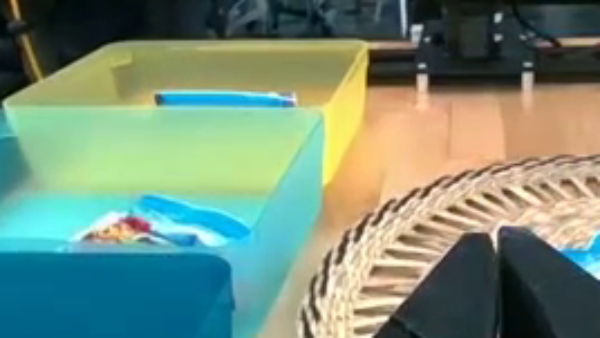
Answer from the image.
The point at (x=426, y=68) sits 748 mm from the camera.
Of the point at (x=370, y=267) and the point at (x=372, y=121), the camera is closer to the point at (x=370, y=267).
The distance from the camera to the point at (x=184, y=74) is 748 mm.
